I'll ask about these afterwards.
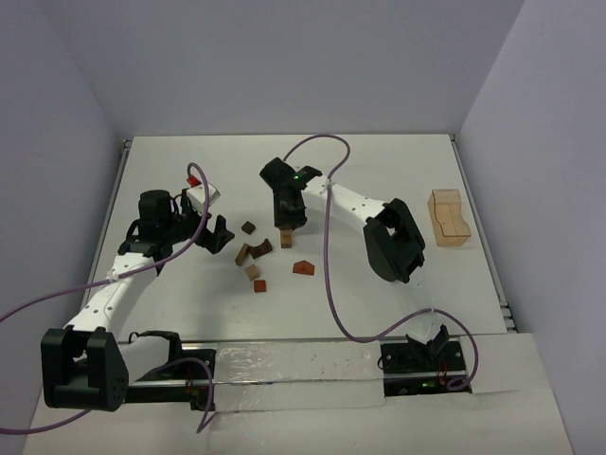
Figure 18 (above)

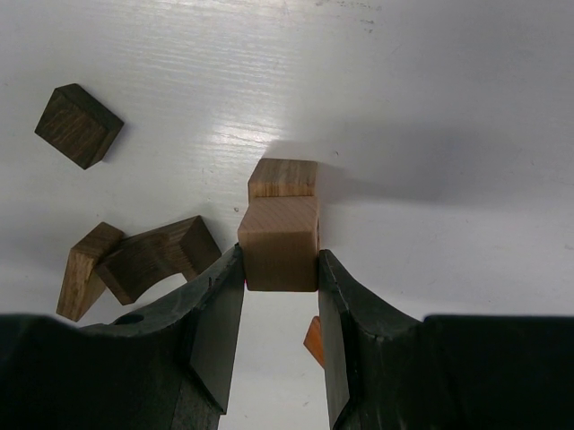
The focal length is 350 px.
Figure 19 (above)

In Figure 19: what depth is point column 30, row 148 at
19.6 centimetres
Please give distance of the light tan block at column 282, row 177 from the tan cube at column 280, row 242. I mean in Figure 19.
3.9 centimetres
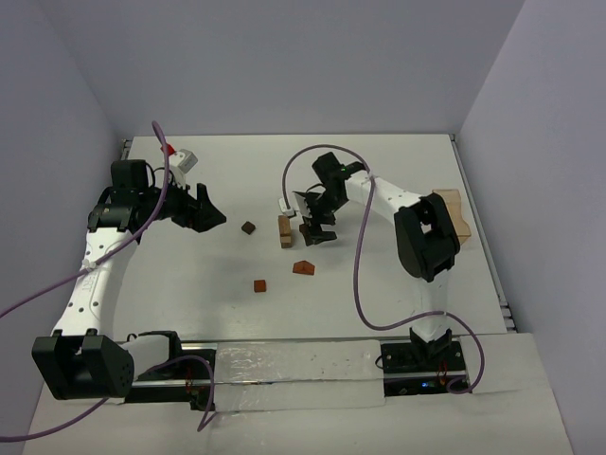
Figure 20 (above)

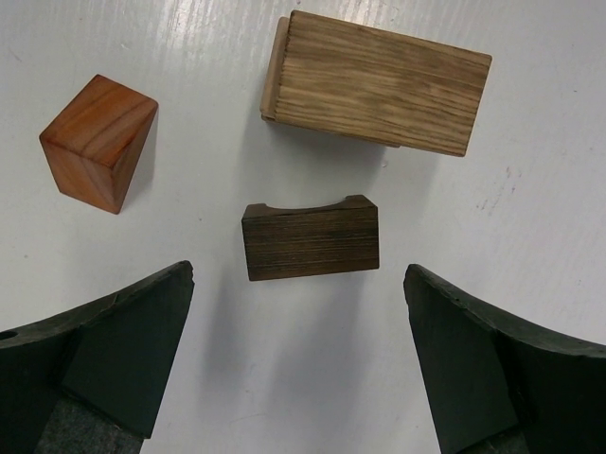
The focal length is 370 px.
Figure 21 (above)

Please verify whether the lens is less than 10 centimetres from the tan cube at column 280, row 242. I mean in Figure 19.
Nope
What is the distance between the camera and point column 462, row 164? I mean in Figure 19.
17.0 centimetres
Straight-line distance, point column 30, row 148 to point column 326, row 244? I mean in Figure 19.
17.6 centimetres
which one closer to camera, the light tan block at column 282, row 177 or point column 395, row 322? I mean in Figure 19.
Point column 395, row 322
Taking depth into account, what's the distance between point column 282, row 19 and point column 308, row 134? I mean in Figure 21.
7.0 centimetres
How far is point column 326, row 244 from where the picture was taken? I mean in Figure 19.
20.3 centimetres
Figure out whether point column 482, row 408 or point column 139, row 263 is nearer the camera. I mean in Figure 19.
Point column 482, row 408
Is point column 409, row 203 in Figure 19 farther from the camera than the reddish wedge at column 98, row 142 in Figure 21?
Yep
